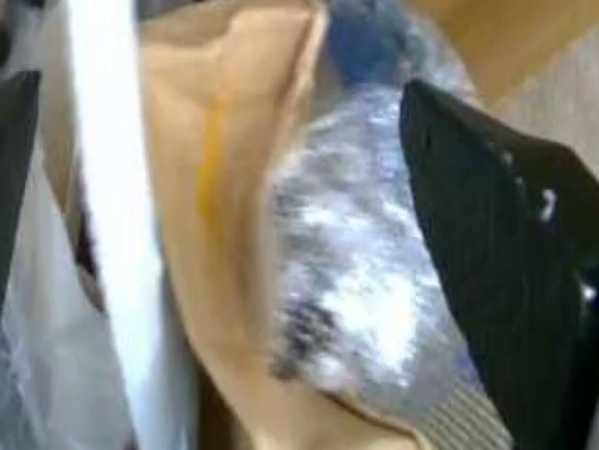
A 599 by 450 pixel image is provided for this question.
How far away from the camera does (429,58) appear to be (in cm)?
32.1

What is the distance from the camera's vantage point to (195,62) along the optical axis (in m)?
0.240

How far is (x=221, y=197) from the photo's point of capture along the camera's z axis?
23.3 cm

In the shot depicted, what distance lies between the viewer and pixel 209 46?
0.803 ft

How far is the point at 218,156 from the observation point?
23.5cm

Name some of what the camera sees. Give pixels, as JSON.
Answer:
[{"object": "cardboard", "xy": [255, 338]}, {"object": "sole", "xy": [110, 191]}]

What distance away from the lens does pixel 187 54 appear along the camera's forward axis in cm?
24.0

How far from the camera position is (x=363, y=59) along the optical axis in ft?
1.032
